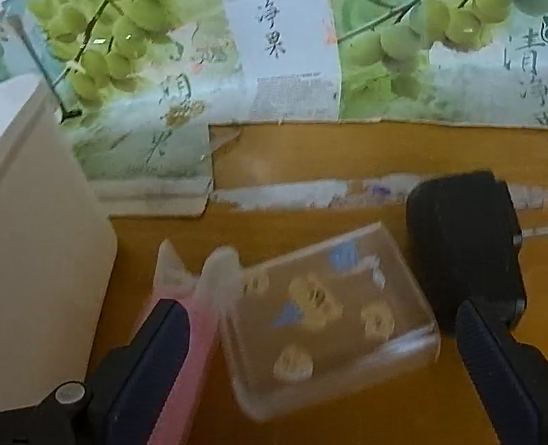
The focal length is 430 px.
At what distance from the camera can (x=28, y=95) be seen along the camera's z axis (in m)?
0.128

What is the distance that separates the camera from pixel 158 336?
0.096 meters

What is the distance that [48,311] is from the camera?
13.4 centimetres

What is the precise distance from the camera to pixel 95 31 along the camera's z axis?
0.237 meters

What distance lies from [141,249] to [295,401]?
0.352 feet

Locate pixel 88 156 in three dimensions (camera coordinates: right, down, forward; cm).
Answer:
(-11.8, -3.9, 25.0)

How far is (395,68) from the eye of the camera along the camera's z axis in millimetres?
226

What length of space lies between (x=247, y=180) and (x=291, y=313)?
0.095 metres

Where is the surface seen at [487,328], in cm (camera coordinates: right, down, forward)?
(4.9, 2.6, 8.9)

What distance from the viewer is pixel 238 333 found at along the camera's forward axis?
0.123 m

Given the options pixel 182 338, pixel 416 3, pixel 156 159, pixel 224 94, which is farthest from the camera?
pixel 224 94

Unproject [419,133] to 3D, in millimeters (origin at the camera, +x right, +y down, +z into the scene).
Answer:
(72, -44, 199)

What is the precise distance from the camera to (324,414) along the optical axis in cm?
12.7

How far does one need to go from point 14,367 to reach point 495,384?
5.33 inches

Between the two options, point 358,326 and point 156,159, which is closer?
point 358,326

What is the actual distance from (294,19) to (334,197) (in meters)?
0.106

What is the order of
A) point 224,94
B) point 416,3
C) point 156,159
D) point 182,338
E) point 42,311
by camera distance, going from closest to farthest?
point 182,338, point 42,311, point 416,3, point 156,159, point 224,94

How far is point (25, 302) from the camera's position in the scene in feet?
0.402

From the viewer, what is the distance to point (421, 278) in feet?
0.442

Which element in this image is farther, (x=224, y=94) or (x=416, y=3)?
(x=224, y=94)

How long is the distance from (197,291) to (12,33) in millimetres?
246

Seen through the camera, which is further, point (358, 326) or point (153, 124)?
point (153, 124)

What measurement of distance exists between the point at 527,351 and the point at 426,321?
35mm
